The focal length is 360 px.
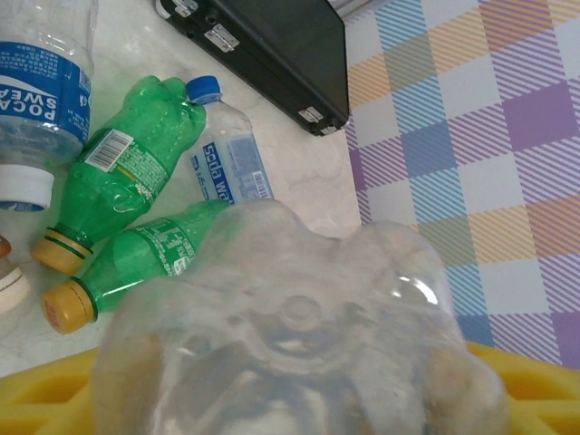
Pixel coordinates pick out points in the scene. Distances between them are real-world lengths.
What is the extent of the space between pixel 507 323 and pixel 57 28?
0.70 meters

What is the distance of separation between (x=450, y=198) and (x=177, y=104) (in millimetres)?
533

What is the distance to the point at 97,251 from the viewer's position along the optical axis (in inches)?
10.20

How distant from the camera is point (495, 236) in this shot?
0.60 metres

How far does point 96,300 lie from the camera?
8.67 inches

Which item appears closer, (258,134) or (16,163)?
(16,163)

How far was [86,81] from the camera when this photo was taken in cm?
22.6

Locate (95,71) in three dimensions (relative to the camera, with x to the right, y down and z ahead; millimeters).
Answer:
(-158, -123, 294)

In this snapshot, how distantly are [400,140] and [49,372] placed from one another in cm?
70.4

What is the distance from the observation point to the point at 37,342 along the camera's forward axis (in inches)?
8.93

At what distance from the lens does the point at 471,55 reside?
61.7cm

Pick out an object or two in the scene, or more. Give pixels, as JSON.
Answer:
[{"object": "clear bottle", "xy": [290, 344]}]

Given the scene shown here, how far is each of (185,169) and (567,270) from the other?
0.58m

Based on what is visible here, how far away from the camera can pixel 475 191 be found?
617 mm

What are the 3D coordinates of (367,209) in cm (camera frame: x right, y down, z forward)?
(17.0, -1.8, 73.3)

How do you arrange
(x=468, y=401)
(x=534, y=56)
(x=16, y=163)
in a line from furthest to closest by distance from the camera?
(x=534, y=56) > (x=16, y=163) > (x=468, y=401)

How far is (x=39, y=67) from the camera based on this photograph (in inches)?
7.86

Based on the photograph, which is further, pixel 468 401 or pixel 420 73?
pixel 420 73
